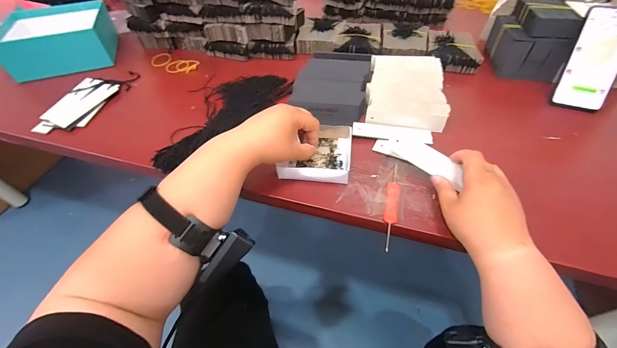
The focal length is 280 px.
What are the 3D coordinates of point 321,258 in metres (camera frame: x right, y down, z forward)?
(0.046, 0.310, 1.025)

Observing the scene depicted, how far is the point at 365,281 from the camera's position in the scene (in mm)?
960

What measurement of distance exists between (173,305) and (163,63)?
0.554 metres

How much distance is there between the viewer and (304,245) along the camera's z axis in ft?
3.430

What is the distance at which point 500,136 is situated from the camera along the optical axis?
0.738m

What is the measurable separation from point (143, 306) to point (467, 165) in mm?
389

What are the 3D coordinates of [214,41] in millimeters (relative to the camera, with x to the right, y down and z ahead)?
(-215, -302, 637)

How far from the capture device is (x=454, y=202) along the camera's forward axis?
1.074ft

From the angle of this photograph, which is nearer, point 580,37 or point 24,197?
point 580,37

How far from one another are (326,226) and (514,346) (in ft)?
2.621

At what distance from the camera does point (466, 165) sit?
1.108 feet

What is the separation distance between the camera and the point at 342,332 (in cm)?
92.1

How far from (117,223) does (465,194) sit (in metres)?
0.385

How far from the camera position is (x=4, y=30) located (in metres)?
0.618

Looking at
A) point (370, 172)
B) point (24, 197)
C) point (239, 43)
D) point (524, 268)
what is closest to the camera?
point (524, 268)

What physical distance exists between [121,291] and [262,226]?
788mm

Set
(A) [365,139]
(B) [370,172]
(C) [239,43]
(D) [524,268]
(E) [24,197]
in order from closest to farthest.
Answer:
(D) [524,268]
(B) [370,172]
(A) [365,139]
(C) [239,43]
(E) [24,197]

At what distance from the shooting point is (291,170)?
39.2cm

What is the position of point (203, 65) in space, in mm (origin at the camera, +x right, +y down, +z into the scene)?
(-240, -247, 638)

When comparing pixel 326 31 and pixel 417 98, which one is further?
pixel 326 31

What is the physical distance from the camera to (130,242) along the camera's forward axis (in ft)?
0.938

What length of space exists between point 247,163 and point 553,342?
344mm
